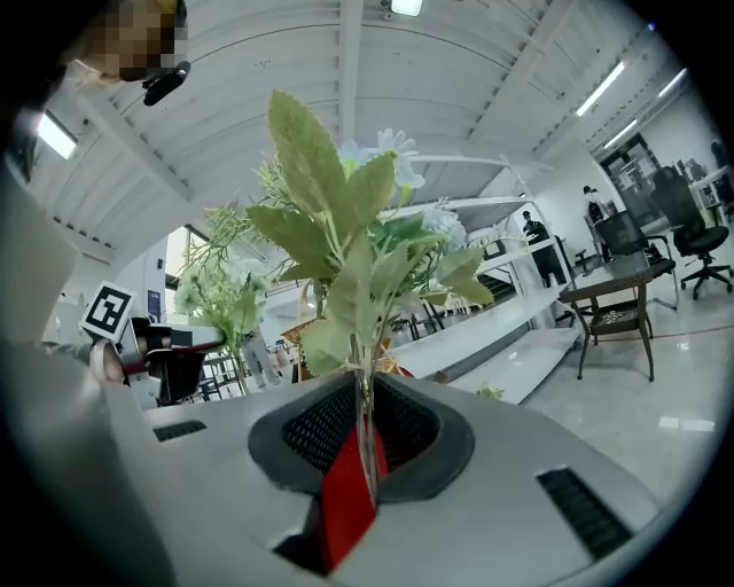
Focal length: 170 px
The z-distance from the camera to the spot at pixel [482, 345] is 80.2 cm.
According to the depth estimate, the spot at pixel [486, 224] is 146.0 cm from the camera.
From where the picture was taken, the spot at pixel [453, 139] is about 179.4 cm away.
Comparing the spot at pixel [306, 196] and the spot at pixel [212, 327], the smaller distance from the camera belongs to the spot at pixel [306, 196].
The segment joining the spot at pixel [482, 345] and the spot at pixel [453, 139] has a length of 264.0 cm.
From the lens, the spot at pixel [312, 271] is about 11.6 cm away.
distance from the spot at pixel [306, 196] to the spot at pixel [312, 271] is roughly 5.0 cm
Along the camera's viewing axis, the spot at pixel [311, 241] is 11.0 cm out.
